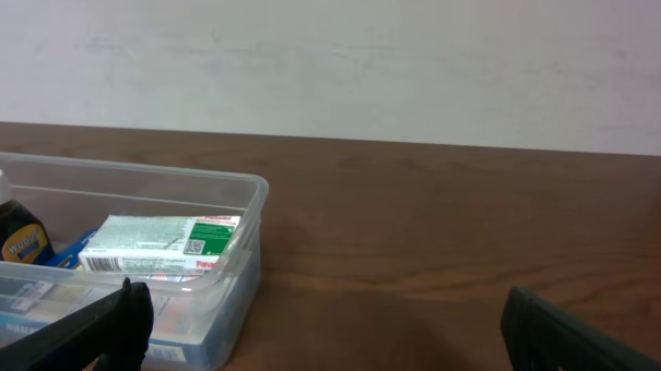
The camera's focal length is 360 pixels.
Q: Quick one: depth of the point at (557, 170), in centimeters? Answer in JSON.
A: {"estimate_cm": 54.0}
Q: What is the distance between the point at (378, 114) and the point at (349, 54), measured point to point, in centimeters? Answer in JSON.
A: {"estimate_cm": 10.8}
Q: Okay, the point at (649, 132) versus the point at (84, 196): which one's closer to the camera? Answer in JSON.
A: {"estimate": "point at (84, 196)"}
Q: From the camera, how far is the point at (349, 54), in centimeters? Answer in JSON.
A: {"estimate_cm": 54.2}
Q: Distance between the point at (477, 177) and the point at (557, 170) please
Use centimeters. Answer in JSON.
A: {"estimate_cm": 13.5}
